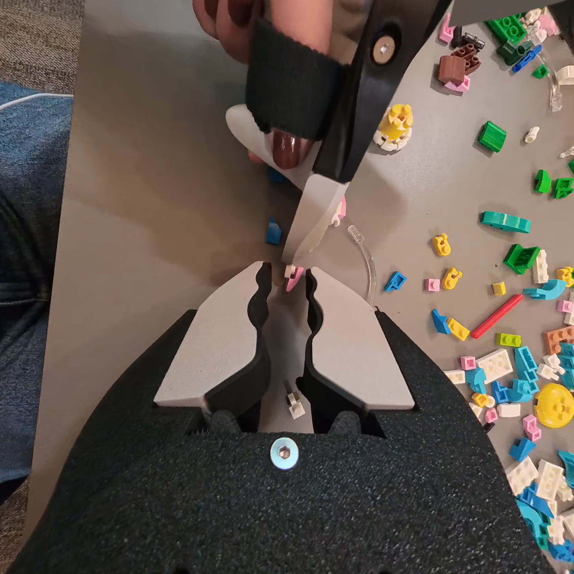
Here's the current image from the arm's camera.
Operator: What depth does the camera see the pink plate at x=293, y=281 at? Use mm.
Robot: 143mm
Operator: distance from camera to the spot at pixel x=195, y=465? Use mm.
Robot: 47mm
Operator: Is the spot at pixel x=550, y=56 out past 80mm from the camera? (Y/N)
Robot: Y
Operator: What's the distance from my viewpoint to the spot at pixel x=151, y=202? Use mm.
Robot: 136mm
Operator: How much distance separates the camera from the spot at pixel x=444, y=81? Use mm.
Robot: 162mm
